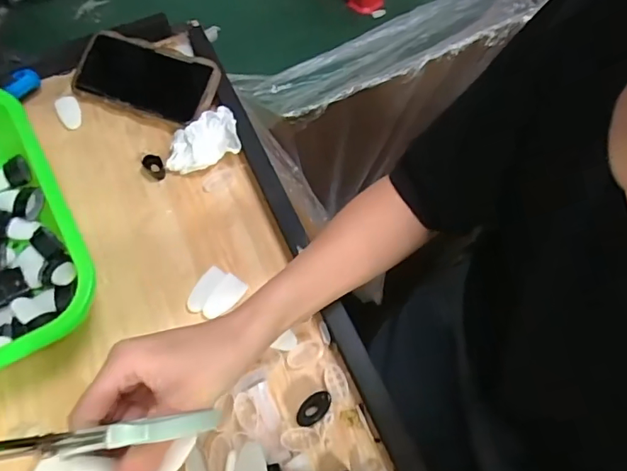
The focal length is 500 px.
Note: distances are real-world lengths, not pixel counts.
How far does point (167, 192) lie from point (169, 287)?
0.340ft

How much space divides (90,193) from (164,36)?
238mm

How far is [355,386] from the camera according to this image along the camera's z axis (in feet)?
1.381

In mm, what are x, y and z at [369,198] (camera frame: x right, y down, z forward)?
(48, -31, 424)

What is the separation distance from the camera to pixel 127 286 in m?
0.484

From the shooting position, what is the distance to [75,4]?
1692 mm

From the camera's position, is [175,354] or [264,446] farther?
[264,446]

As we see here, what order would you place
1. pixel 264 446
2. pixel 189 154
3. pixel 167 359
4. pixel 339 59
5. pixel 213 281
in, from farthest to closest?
pixel 339 59 → pixel 189 154 → pixel 213 281 → pixel 264 446 → pixel 167 359

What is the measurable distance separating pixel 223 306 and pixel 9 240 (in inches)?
8.84

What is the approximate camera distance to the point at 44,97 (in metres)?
0.605

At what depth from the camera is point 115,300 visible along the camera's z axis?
1.556ft

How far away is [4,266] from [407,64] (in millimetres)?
551

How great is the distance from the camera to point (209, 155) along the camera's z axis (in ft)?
1.706

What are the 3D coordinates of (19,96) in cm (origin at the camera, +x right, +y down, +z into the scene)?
(-34.8, -16.4, 59.3)

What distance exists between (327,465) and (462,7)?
0.691 m

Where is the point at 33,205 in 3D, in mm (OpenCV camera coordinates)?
(-280, -30, 499)

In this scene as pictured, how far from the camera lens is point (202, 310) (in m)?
0.456

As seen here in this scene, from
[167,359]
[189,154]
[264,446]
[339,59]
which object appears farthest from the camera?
[339,59]

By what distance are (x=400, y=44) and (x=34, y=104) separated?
508mm

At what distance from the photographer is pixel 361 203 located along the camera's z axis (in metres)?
0.421

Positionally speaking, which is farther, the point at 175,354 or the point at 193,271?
the point at 193,271

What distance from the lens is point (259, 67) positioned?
7.792 ft

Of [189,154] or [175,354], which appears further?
[189,154]
